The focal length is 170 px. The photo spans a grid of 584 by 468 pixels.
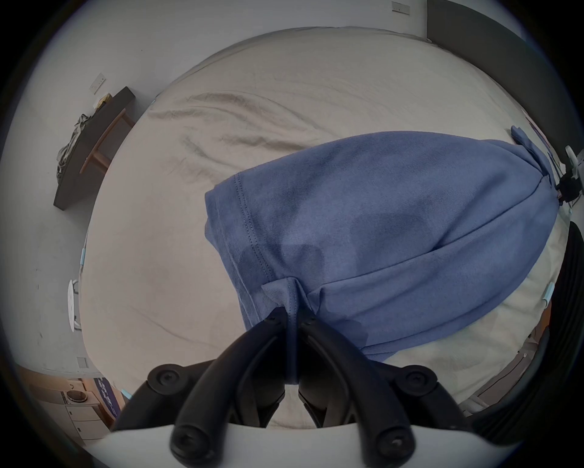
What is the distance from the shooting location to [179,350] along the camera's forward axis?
0.363 feet

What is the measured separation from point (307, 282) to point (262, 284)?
0.098 ft

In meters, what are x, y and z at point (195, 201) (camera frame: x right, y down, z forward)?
(-0.097, -0.034, 0.154)

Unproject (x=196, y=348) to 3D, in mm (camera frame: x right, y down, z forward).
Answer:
(-79, 94, 109)

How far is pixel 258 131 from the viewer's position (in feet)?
0.553

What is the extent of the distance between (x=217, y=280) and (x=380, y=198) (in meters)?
0.132

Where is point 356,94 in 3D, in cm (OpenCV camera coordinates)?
(8.2, -18.2, 16.5)

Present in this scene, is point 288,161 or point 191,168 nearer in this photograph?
point 288,161

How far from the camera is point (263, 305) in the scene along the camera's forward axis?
110mm

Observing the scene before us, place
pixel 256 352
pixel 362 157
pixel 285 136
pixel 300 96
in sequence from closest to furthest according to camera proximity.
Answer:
pixel 256 352 < pixel 362 157 < pixel 285 136 < pixel 300 96

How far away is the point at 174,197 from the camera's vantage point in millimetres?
165

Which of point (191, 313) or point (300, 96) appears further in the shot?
point (300, 96)

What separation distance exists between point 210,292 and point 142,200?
0.631 feet

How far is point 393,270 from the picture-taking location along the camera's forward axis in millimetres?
101

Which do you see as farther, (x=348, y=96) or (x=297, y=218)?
(x=348, y=96)

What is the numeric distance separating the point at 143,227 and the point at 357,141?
0.250 m

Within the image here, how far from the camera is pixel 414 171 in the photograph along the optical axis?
101 mm

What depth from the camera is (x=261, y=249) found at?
107 millimetres

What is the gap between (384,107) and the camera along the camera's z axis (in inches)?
5.86

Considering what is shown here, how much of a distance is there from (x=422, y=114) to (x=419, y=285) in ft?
0.652

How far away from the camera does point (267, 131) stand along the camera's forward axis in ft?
0.543

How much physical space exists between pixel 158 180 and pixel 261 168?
0.186 meters

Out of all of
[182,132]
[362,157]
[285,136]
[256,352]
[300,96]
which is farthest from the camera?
[182,132]
